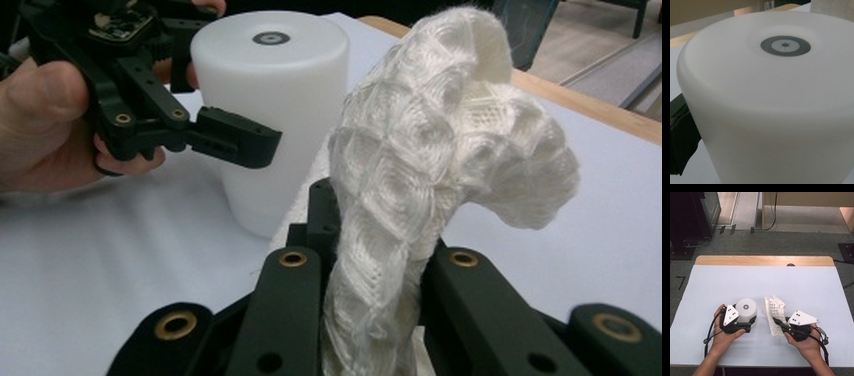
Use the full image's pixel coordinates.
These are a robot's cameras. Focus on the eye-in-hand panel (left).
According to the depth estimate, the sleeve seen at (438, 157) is 6.8 cm from the camera.
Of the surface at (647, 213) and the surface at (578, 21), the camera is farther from the surface at (578, 21).
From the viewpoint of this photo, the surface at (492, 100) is 7.5 cm away.
